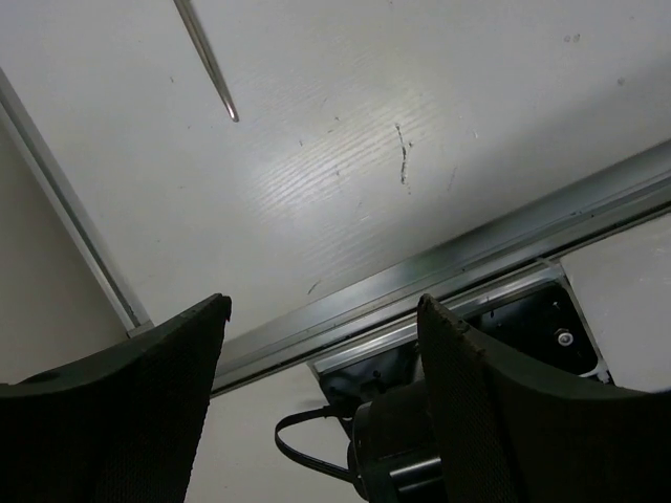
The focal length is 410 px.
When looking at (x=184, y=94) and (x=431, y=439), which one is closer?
(x=431, y=439)

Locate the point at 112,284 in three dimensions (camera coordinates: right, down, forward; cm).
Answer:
(-20.9, 2.7, 38.4)

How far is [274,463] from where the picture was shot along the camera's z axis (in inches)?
14.72

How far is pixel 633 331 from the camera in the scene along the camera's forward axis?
280 millimetres

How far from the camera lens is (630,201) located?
26.6cm

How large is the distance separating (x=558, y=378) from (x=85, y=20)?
0.393 m

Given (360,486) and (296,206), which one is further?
(296,206)

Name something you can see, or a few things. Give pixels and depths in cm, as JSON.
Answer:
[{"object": "thin metal handle", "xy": [211, 65], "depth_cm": 30.3}]

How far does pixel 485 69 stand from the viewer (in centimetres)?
26.6

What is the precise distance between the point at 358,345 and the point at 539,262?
0.485 feet

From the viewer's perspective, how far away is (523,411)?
66mm

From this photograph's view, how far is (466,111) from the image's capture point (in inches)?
10.83

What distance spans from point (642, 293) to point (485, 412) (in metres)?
0.260

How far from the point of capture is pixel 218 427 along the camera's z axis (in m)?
0.376

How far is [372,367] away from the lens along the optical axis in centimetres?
32.7

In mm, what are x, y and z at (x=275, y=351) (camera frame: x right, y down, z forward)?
(-51, 82, 352)

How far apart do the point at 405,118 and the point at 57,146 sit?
0.293 metres

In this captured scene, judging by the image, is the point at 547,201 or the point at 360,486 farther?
the point at 547,201
